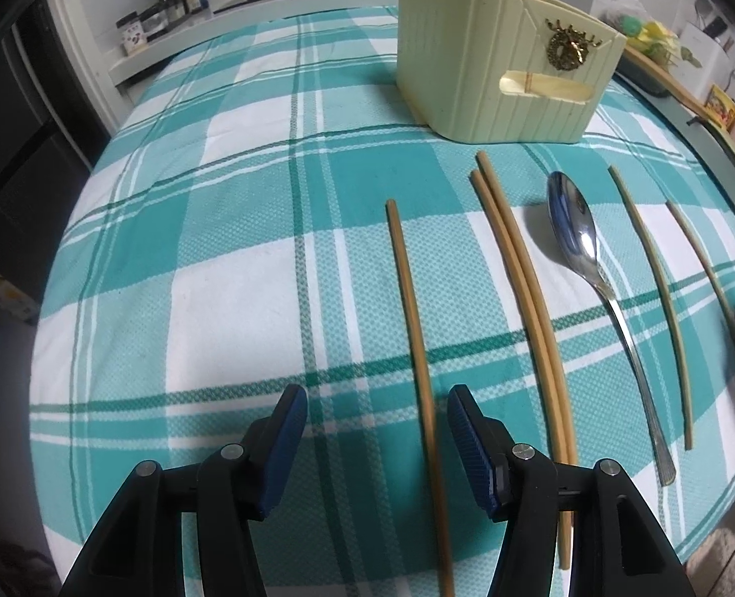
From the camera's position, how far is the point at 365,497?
0.359 ft

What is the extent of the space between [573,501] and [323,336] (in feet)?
0.39

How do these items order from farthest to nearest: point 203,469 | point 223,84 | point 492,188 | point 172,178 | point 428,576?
point 223,84, point 172,178, point 492,188, point 428,576, point 203,469

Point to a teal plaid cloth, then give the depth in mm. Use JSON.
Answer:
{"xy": [227, 261], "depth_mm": 162}

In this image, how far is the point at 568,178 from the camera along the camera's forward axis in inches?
5.78

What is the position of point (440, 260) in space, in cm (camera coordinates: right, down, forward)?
(3.8, -2.0, 15.8)

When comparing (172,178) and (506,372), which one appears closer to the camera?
(506,372)

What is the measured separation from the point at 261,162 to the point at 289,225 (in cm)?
7.0

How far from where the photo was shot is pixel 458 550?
0.314 ft

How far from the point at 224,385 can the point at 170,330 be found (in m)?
0.05

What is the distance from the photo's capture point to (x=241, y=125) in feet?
0.74

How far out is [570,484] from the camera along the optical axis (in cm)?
6.1

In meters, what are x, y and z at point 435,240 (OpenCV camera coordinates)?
(0.037, -0.032, 0.163)

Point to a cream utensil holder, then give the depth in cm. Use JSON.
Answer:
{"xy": [498, 65], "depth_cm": 13.9}

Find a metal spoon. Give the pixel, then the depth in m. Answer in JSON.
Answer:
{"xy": [576, 236], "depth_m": 0.140}

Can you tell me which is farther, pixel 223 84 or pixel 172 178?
pixel 223 84

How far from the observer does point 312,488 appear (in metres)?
0.11

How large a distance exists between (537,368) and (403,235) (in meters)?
0.10

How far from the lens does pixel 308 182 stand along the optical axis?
0.19m

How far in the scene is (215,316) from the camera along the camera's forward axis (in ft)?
0.48
